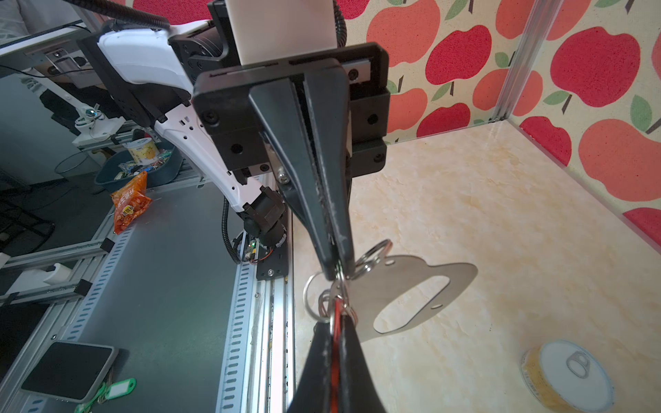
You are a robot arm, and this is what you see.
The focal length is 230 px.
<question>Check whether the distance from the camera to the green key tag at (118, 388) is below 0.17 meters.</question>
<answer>No</answer>
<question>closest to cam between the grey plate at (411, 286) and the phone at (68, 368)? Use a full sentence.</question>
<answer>The nearer to the camera, of the grey plate at (411, 286) and the phone at (68, 368), is the grey plate.</answer>
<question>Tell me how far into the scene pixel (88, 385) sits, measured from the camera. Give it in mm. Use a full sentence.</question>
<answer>The camera sees pixel (88, 385) at a depth of 411 millimeters.</answer>
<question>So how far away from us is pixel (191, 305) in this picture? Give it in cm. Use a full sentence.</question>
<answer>In this image, the depth of pixel (191, 305) is roughly 50.1 centimeters.</answer>
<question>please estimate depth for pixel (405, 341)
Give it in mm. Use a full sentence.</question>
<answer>The camera is separated from pixel (405, 341) by 404 millimeters.</answer>
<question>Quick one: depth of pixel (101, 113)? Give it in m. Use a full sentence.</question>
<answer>The camera is separated from pixel (101, 113) by 1.011 meters.</answer>
